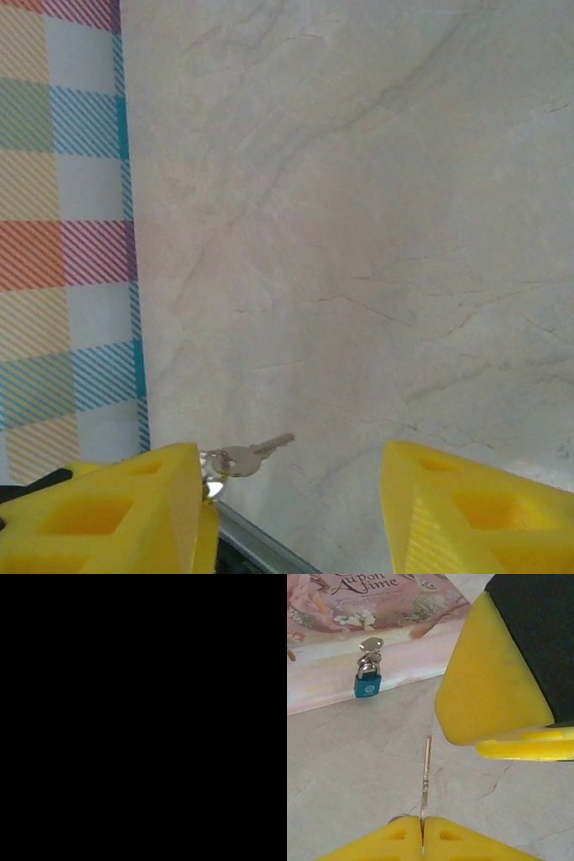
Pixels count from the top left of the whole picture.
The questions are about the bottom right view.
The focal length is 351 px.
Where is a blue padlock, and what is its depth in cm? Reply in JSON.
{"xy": [367, 682], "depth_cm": 33.8}
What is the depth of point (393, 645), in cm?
33.1
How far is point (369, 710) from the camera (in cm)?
36.2
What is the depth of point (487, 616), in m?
0.078
